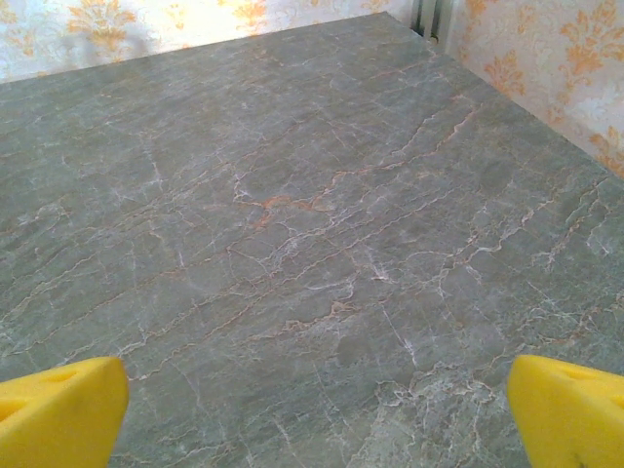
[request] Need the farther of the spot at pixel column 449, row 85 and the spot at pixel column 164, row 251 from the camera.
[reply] The spot at pixel column 449, row 85
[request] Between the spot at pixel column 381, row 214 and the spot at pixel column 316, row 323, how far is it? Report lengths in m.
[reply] 0.078 m
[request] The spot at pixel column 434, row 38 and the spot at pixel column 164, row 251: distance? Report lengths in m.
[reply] 0.407 m
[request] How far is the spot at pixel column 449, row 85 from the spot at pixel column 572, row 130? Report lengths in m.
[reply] 0.116 m
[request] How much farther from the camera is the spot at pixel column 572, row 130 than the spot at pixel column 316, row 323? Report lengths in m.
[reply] 0.150 m
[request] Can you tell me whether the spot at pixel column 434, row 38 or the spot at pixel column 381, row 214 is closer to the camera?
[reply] The spot at pixel column 381, row 214
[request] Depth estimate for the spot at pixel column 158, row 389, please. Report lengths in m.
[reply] 0.160 m
